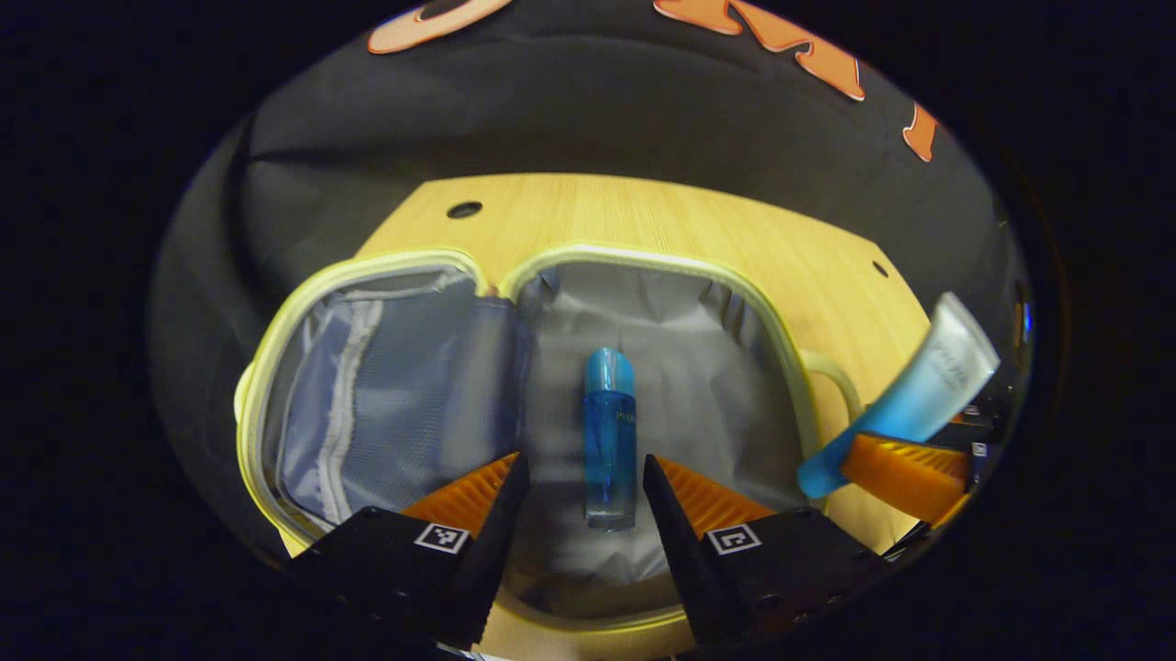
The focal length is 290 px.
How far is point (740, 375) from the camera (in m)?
0.207
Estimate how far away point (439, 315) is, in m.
0.209
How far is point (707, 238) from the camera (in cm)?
34.2
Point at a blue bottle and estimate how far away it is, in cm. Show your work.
Position in the image: (610, 405)
Endpoints: (583, 439), (635, 438)
Span in pixels = √((635 − 583)² + (439 − 438)²) = 52 px
Physical span ≈ 3.1 cm
Depth = focal length × physical span ÷ span in pixels = 290 × 3.1 ÷ 52 = 17.3 cm
